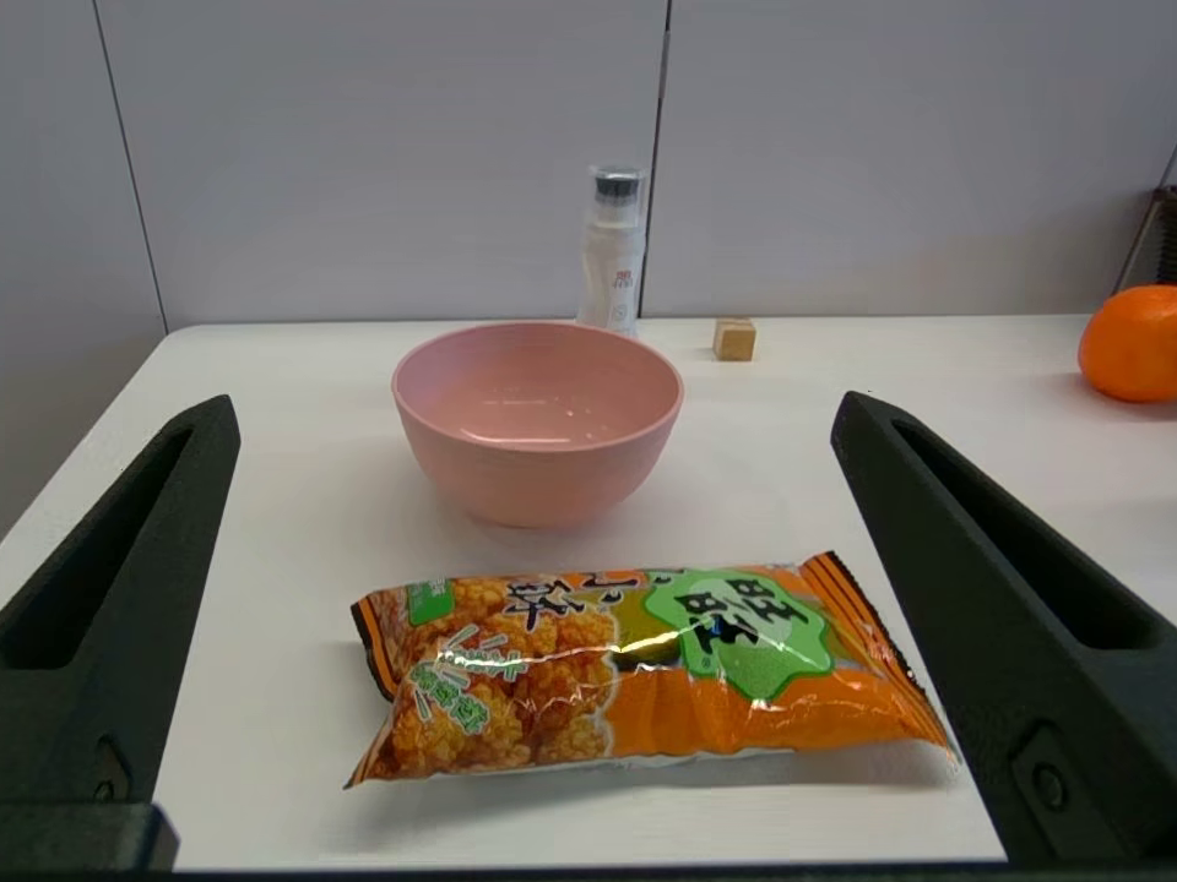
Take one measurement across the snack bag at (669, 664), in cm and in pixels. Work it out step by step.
True size ≈ 20.5 cm
Edge pixels: (377, 683), (896, 650)
Size in pixels = √((896 − 377)² + (683 − 650)²) = 520 px
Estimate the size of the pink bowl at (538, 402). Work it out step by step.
True size ≈ 12.8 cm
Edge pixels: (402, 424), (672, 424)
Size in pixels = 672 − 402 = 270 px
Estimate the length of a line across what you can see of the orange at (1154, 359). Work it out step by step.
True size ≈ 7.5 cm
Edge pixels: (1154, 286), (1154, 401)
Size in pixels = 401 − 286 = 115 px
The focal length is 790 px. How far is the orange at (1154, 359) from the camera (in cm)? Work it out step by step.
Distance from the camera = focal length × true size ÷ size in pixels = 790 × 7.5 ÷ 115 = 51.5 cm
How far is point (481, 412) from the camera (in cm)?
47.2
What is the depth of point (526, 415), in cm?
47.3
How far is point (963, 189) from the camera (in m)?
0.62
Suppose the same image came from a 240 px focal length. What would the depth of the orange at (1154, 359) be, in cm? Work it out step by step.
Distance from the camera = focal length × true size ÷ size in pixels = 240 × 7.5 ÷ 115 = 15.7 cm
